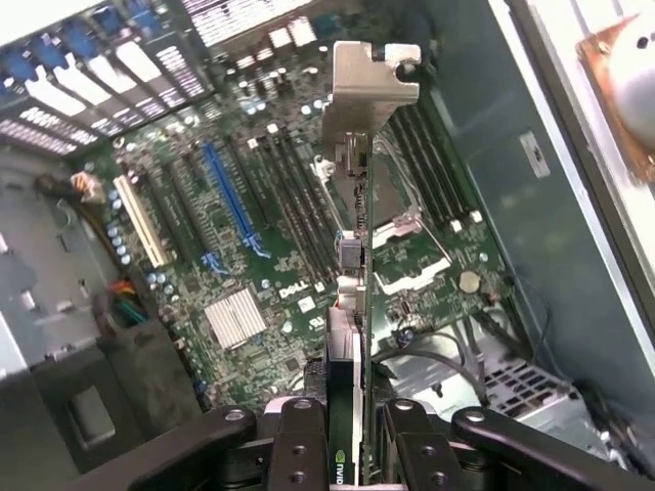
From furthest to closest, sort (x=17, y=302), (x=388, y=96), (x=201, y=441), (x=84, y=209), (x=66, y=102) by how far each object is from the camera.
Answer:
(x=84, y=209) → (x=66, y=102) → (x=17, y=302) → (x=388, y=96) → (x=201, y=441)

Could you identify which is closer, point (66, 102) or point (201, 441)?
point (201, 441)

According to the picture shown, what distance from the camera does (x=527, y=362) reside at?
1.240ft

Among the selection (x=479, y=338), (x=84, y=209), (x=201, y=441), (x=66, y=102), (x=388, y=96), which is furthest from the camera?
(x=479, y=338)

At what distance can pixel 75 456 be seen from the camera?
0.737 ft

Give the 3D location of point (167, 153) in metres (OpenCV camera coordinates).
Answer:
(-0.146, -0.088, 0.367)

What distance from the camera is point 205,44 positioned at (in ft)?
1.059

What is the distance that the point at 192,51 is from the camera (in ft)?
0.997

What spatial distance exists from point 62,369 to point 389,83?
0.240 m

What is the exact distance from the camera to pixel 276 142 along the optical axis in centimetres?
36.5

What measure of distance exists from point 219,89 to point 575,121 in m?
0.288

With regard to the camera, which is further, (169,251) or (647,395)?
(169,251)

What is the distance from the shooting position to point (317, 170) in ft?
1.215

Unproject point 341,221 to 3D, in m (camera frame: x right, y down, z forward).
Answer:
(0.014, -0.026, 0.372)

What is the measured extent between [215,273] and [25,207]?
15.1cm

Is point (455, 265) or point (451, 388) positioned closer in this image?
point (451, 388)

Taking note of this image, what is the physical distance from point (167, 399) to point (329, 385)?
21.9cm

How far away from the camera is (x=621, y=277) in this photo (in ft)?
0.758

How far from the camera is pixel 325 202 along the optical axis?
371mm

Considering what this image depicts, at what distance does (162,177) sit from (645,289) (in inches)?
14.66

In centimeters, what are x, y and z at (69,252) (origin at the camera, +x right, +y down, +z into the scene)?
(-20.0, 0.2, 31.0)

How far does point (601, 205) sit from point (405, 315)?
189mm

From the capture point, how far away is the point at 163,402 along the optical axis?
11.54 inches
